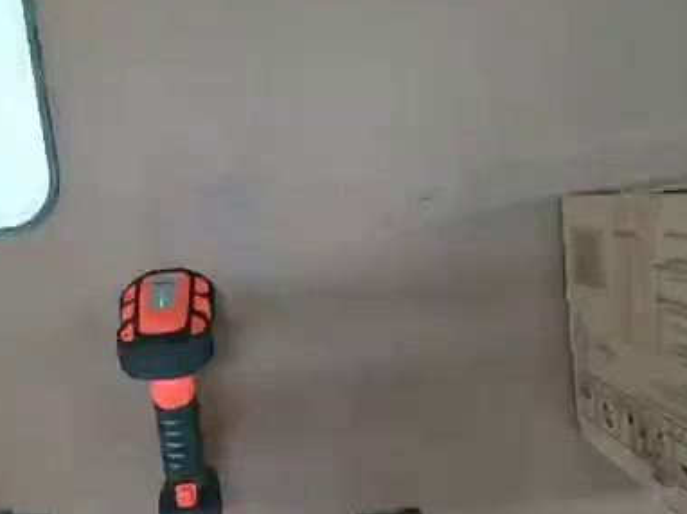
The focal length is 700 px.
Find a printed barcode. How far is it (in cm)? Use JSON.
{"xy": [588, 266], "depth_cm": 50.8}
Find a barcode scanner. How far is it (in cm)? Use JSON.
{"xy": [168, 306], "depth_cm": 50.9}
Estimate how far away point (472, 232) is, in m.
0.550
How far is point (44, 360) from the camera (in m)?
0.579
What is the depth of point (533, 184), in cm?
54.3
